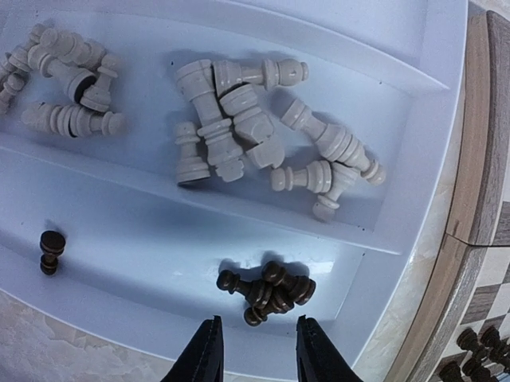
Operator: Do you need to move left to be aligned with the white plastic tray @ (x=151, y=240)?
Robot: yes
Operator: how far sideways is the dark pawn @ (x=300, y=288) from the tool tip
(Unit: centimetres)
Robot: right 2.1 cm
Operator: Tell me the along-axis distance from the gripper's tips to the white plastic tray @ (x=151, y=240). (Unit: centimetres)
Robot: approximately 5.3 cm
